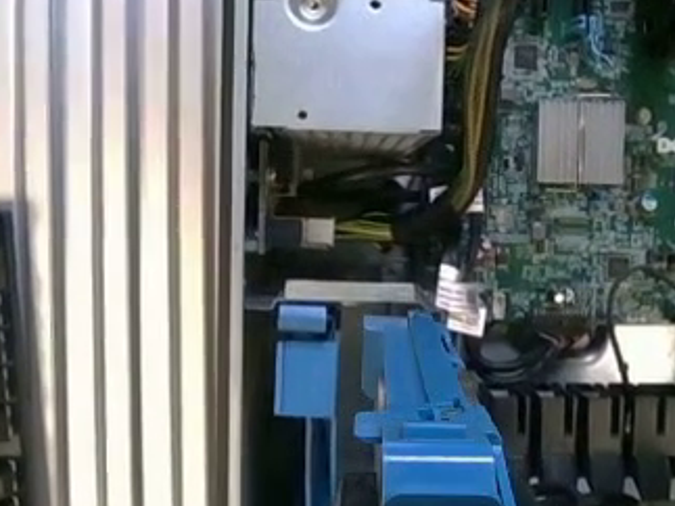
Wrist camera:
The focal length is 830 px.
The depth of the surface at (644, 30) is 41.4 cm.
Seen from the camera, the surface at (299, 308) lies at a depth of 28.3 cm.
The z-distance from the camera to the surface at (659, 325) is 43.3 cm.
